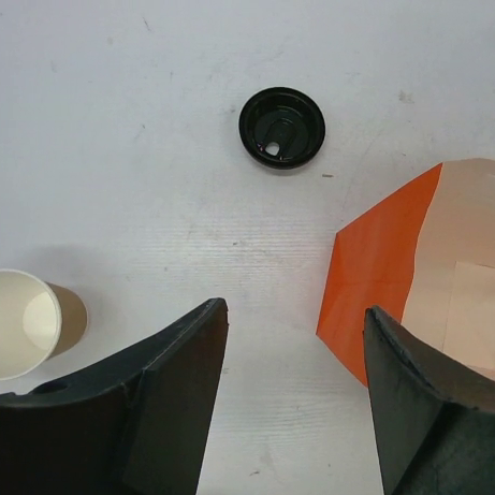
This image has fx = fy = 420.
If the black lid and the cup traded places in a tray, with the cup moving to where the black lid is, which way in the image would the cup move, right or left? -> right
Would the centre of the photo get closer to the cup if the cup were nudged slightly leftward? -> no
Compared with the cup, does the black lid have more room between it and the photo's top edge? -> no
